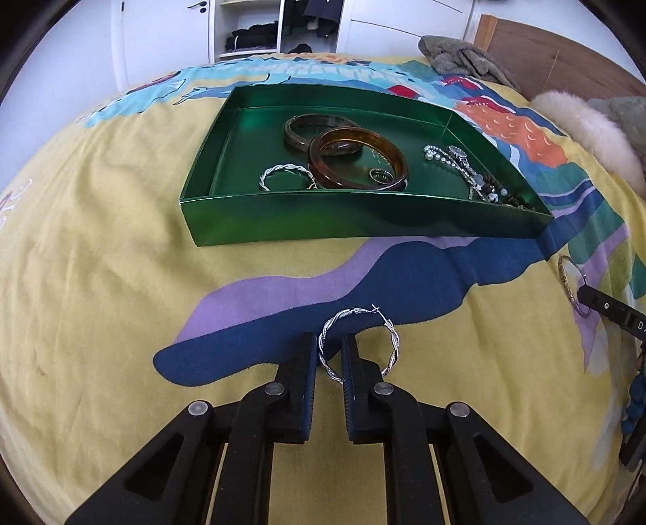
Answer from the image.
What distance is the spot at (x=298, y=78) from the camera at? about 33.5 cm
What is the depth value of the spot at (x=235, y=278)? about 12.1 cm
Estimate depth: the spot at (x=259, y=180). about 16.1 cm
Can you measure the spot at (x=129, y=162) to the spot at (x=235, y=278)? about 19.7 cm
